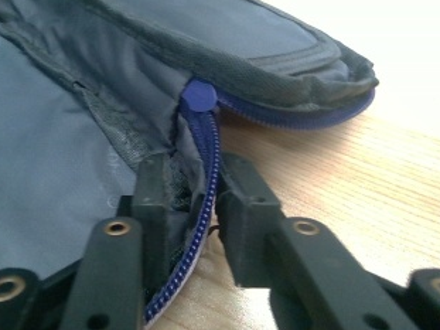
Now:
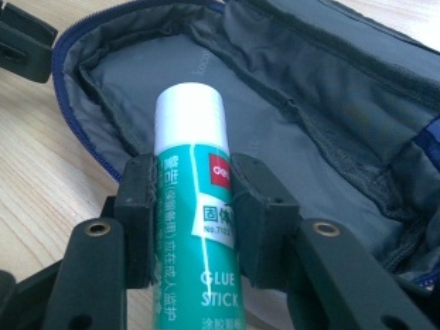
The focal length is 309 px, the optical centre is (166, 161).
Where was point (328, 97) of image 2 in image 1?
[109, 70]
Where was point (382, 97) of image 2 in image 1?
[146, 62]
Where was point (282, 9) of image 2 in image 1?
out of view
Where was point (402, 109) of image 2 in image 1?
[162, 75]
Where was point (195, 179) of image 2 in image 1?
out of view
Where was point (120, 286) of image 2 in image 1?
on the gripper
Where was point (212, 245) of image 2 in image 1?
out of view
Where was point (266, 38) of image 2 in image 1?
[52, 10]
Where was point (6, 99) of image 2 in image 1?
out of view
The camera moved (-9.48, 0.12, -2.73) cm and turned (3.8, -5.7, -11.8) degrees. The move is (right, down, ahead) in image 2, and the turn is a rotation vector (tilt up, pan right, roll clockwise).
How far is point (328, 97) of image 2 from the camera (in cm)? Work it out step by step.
Match in image 1: (109, 70)
Lens distortion: small
Corrected for the turn = (109, 70) rotated by (-3.8, 5.7, 11.8) degrees = (158, 86)
Parallax in x = 158 - 328 = -170 px
Pixels from centre = 158 - 166 = -8 px
Depth = (focal length * move right - pixels from centre * move ahead) / parallax = (309 * (-9.48) - (-8) * (-2.73)) / (-170) = (-2929.32 - 21.84) / (-170) = -2951.16 / (-170) = 17.4 cm
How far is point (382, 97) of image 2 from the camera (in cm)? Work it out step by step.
Match in image 1: (146, 62)
Lens distortion: small
Corrected for the turn = (146, 62) rotated by (-3.8, 5.7, 11.8) degrees = (195, 85)
Parallax in x = 195 - 382 = -187 px
Pixels from centre = 195 - 166 = 29 px
Depth = (focal length * move right - pixels from centre * move ahead) / parallax = (309 * (-9.48) - 29 * (-2.73)) / (-187) = (-2929.32 - (-79.17)) / (-187) = -2850.15 / (-187) = 15.2 cm
